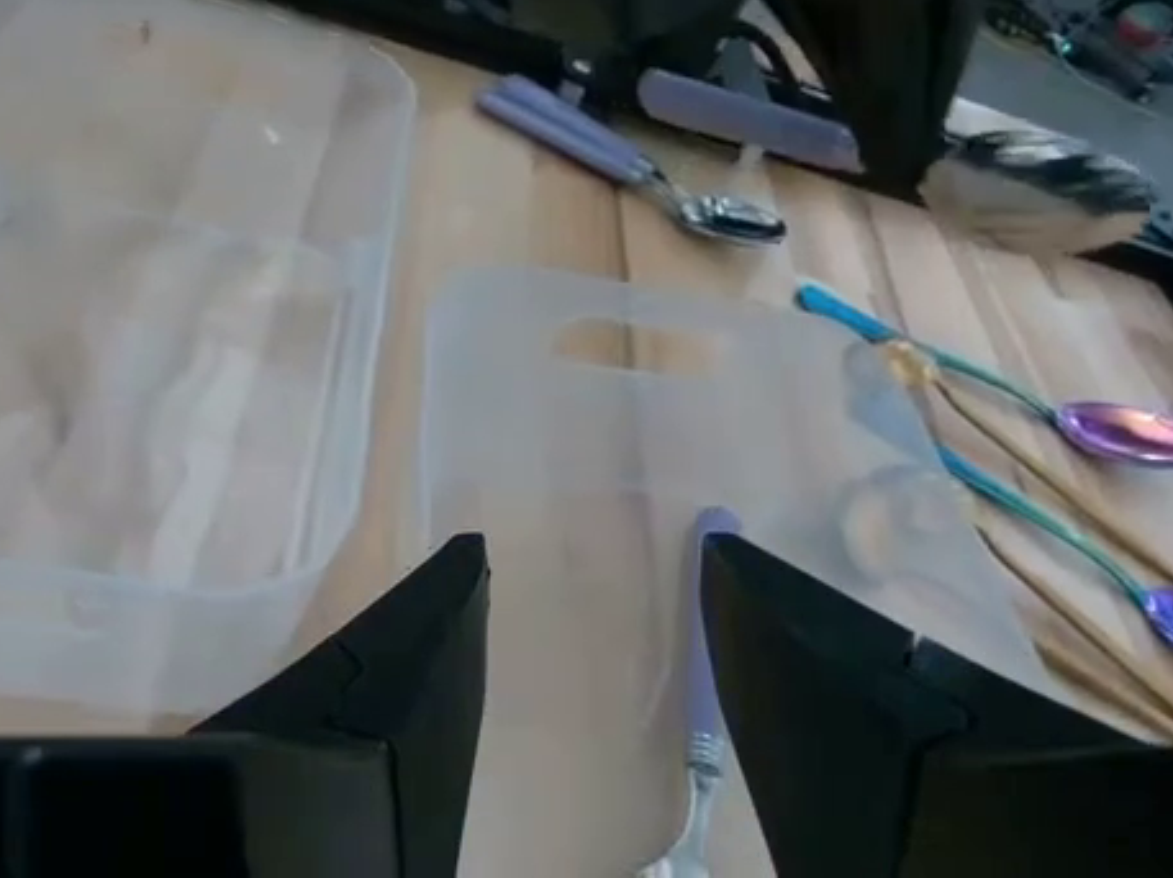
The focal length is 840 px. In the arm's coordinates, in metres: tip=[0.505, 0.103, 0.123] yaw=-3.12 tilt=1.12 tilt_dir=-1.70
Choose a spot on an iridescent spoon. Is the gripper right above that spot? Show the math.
Iridescent spoon: at (1125, 432)
Where the gripper would land: (410, 848)
Gap right in the image: about 0.326 m
Gap up in the image: about 0.204 m
Image right, in the arm's axes = (cos(yaw), sin(yaw)) = (cos(-3.12), sin(-3.12)) = (-1.000, -0.022)
Image up, in the arm's axes = (-sin(yaw), cos(yaw)) = (0.022, -1.000)
Move = gap right * image right + gap up * image up = 0.326 * (-1.000, -0.022) + 0.204 * (0.022, -1.000) = (-0.322, -0.211) m
Target = tip + move = (0.505, 0.103) + (-0.322, -0.211) = (0.183, -0.108) m
Length of the move = sqrt((-0.322)^2 + (-0.211)^2) = 0.385 m
Lined up (within 0.02 m)? 0.385 >= 0.02, so no
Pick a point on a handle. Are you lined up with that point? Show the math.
Handle: at (612, 157)
Where the gripper would land: (410, 848)
Gap right in the image: about 0.069 m
Gap up in the image: about 0.327 m
Image right, in the arm's axes = (cos(yaw), sin(yaw)) = (cos(-3.12), sin(-3.12)) = (-1.000, -0.022)
Image up, in the arm's axes = (-sin(yaw), cos(yaw)) = (0.022, -1.000)
Move = gap right * image right + gap up * image up = 0.069 * (-1.000, -0.022) + 0.327 * (0.022, -1.000) = (-0.062, -0.329) m
Target = tip + move = (0.505, 0.103) + (-0.062, -0.329) = (0.443, -0.226) m
Length of the move = sqrt((-0.062)^2 + (-0.329)^2) = 0.335 m
Lined up (within 0.02 m)? 0.335 >= 0.02, so no
